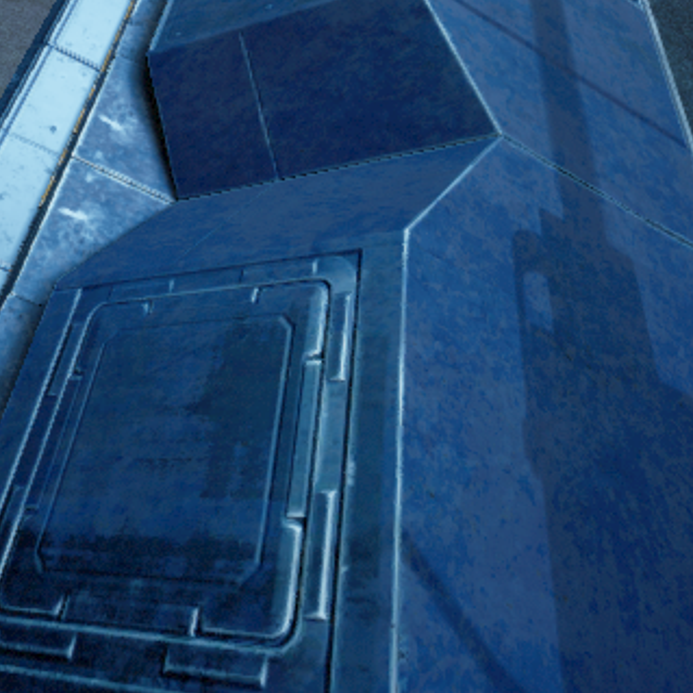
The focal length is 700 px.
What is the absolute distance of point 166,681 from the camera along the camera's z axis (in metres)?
1.15

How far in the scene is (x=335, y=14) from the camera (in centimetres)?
199

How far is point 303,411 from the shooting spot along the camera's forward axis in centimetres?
132

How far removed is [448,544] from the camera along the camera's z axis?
121 cm

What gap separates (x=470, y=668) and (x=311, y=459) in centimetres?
38

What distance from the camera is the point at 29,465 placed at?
4.76 ft

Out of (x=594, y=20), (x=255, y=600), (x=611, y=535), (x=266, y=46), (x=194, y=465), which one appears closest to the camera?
(x=255, y=600)

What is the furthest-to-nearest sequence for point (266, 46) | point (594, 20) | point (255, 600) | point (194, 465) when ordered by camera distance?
point (594, 20) → point (266, 46) → point (194, 465) → point (255, 600)

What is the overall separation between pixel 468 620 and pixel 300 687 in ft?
0.90

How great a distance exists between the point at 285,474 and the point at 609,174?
4.53 ft

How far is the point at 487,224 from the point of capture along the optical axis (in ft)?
5.34

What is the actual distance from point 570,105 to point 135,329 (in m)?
1.46

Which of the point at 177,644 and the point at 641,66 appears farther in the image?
the point at 641,66

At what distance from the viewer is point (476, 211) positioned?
1.62 m

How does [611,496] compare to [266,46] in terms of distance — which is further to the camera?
[266,46]

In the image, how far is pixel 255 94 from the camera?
6.76 ft

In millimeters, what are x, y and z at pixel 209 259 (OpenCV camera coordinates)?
(-324, -208, 1591)

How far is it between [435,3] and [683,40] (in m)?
9.23

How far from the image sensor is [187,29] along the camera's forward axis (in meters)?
2.19

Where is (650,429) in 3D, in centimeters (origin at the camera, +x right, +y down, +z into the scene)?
(64, 16, 167)

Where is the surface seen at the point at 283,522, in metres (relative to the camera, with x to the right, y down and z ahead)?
(-0.11, 0.28, 1.22)

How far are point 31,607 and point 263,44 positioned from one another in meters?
1.65

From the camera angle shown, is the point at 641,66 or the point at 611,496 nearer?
the point at 611,496
